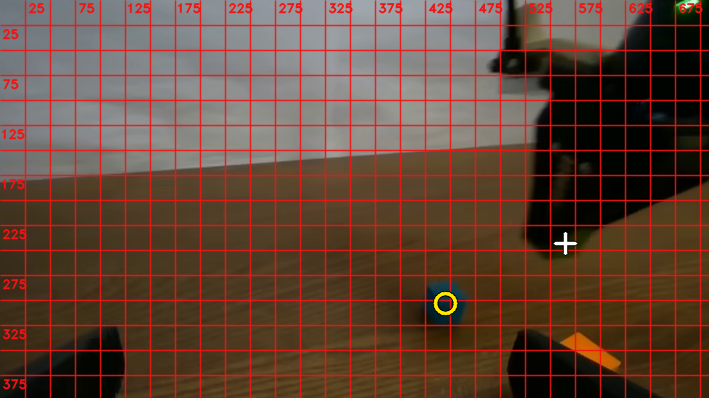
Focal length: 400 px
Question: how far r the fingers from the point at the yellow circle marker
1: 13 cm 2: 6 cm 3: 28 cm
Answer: 3: 28 cm

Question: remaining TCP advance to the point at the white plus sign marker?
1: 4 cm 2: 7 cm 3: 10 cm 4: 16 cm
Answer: 4: 16 cm

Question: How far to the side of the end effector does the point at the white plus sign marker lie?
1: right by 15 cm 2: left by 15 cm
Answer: 1: right by 15 cm

